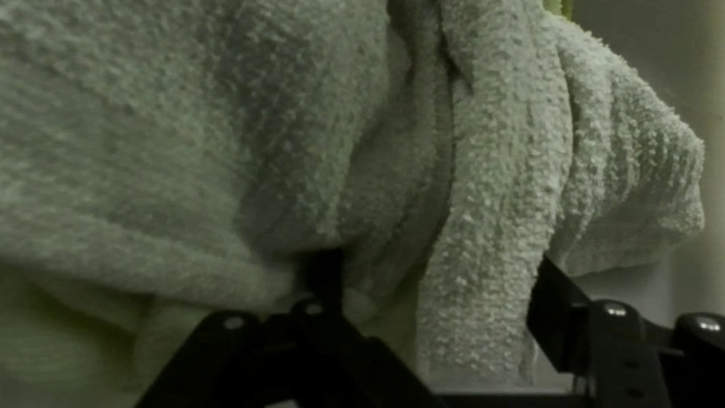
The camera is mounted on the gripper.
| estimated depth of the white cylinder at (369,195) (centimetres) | not visible |
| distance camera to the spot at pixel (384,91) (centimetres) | 13 |
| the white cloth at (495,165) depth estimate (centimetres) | 13 |
